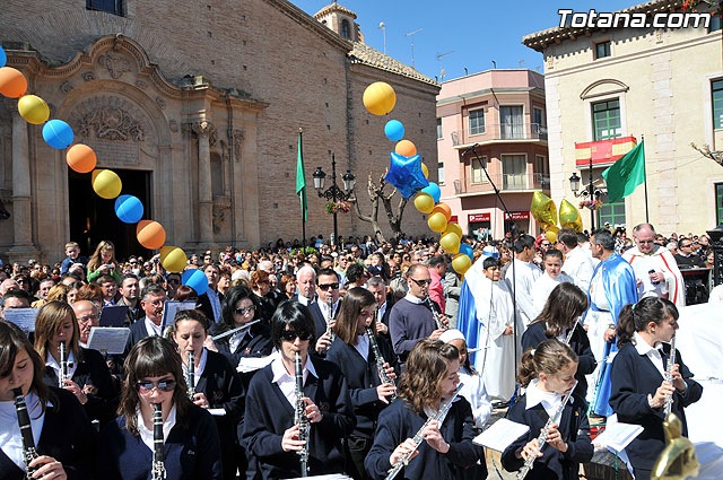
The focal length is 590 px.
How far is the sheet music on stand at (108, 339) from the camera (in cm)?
454.3
